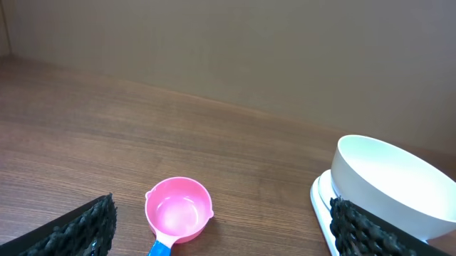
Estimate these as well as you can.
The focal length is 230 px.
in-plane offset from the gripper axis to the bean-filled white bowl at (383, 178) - 26 centimetres to the right and 17 centimetres down
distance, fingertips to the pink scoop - 21 centimetres
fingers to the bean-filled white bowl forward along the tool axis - 24 centimetres
